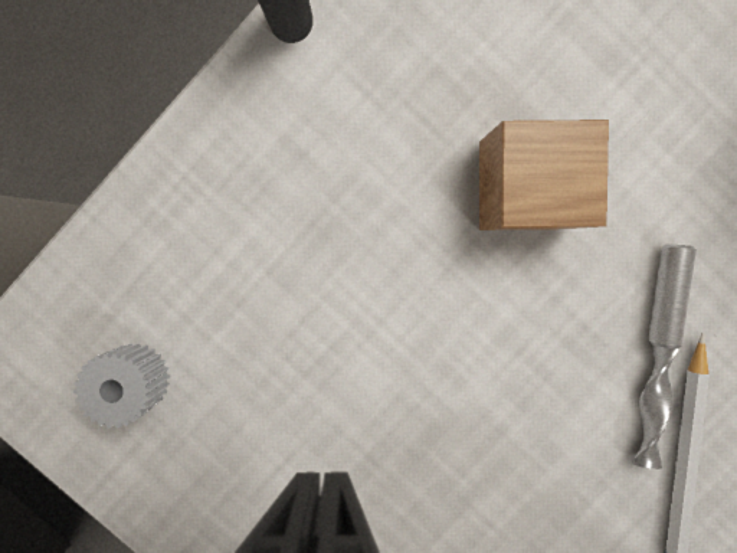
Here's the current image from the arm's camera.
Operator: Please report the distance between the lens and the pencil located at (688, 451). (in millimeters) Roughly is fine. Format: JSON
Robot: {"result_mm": 218}
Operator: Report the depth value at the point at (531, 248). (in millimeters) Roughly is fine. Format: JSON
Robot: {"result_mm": 220}
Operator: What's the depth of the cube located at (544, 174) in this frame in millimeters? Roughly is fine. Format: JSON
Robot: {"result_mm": 181}
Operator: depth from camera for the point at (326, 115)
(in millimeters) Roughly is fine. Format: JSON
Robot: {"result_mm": 216}
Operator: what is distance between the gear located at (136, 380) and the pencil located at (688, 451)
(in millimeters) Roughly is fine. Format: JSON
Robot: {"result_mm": 233}
